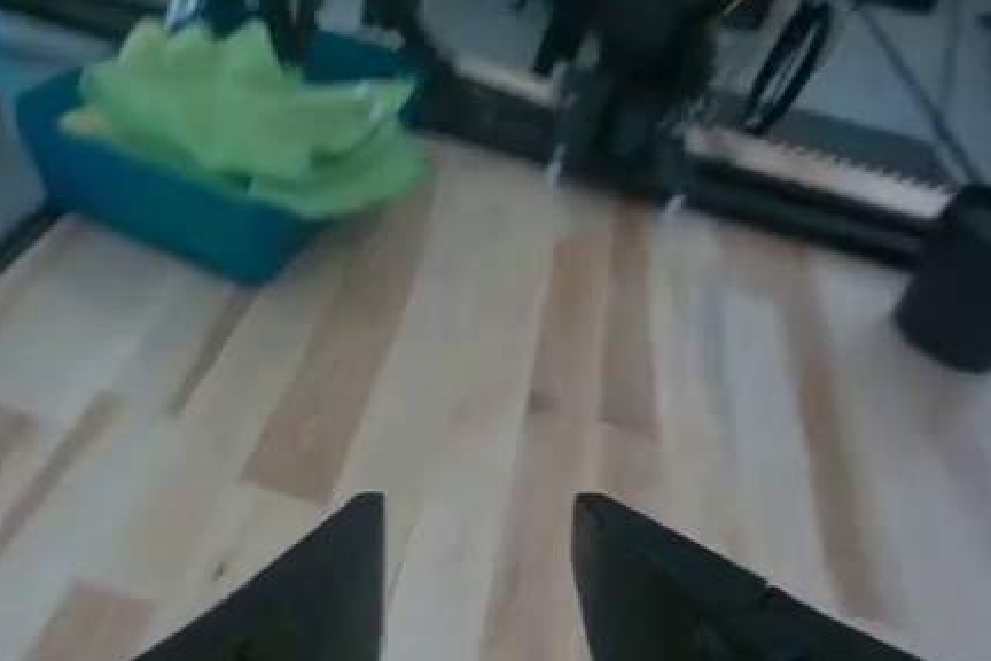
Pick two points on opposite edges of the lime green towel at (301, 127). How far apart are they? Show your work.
Real size ≈ 21.1 cm
Endpoints: (112, 60), (423, 171)
Size in pixels = √((423 - 112)² + (171 - 60)²) = 330 px
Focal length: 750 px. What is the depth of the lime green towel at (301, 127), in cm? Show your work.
Depth = focal length · real size / size in pixels = 750 · 21.1 / 330 = 48.0 cm
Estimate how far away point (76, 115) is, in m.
0.460
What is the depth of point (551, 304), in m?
0.514
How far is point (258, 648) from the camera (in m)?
0.062
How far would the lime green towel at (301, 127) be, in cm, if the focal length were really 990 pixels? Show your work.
Depth = focal length · real size / size in pixels = 990 · 21.1 / 330 = 63.3 cm
